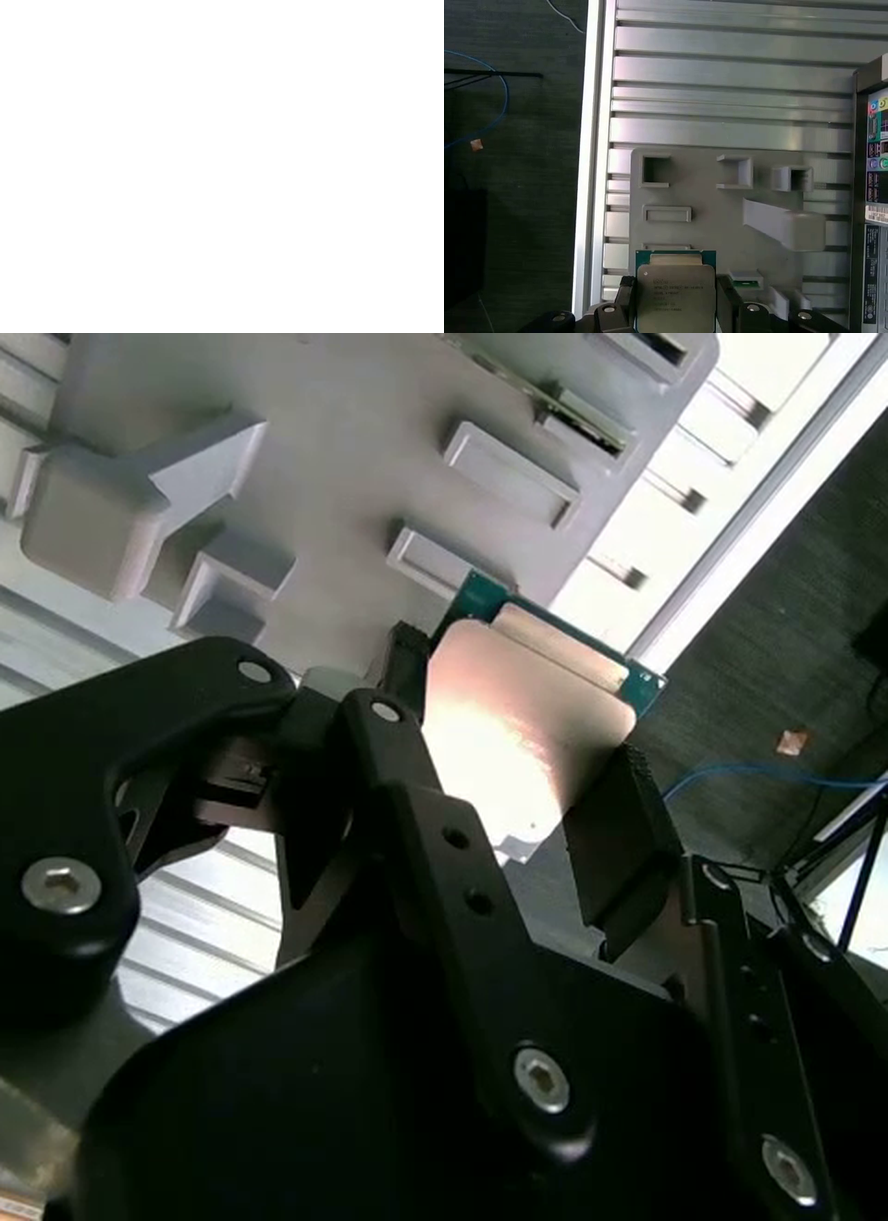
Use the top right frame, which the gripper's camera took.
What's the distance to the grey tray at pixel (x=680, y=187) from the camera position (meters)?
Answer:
0.341 m
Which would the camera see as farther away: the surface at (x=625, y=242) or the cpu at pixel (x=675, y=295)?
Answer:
the surface at (x=625, y=242)
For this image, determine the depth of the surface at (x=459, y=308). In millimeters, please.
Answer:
1169 mm
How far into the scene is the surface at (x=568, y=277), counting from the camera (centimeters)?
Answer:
116.1 cm
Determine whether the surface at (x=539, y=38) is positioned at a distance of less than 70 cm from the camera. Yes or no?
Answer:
no
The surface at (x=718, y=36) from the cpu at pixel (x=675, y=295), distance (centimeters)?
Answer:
32.3 cm
